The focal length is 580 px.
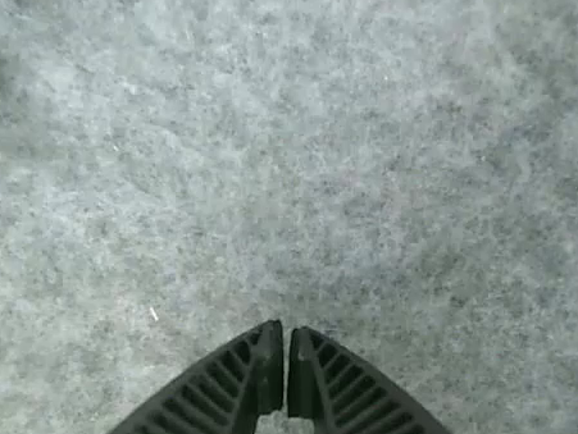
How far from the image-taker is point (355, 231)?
5.37 inches

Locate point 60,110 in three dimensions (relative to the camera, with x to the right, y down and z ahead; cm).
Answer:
(-5.4, -2.5, 14.4)

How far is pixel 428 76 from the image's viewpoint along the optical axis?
140 mm

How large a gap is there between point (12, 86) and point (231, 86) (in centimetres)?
5.2

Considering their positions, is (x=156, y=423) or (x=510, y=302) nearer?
(x=156, y=423)

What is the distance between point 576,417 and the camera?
12.9 cm

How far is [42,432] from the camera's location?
0.14m

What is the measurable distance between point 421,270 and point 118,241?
72mm

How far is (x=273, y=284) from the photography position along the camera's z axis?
136mm

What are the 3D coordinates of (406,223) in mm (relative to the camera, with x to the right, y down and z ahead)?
(28, 1, 136)

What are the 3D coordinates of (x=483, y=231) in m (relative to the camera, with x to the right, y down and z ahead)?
(0.046, 0.003, 0.135)

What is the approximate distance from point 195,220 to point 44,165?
0.125 ft

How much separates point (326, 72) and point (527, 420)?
95 millimetres

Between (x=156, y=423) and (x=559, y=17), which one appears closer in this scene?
(x=156, y=423)

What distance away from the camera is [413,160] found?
13.8cm

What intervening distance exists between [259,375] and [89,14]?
96mm

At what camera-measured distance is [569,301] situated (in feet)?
0.43

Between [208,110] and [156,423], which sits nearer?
[156,423]

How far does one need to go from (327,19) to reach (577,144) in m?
0.07

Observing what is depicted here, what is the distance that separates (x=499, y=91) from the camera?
0.14 metres

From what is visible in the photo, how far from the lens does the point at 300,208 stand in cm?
13.8
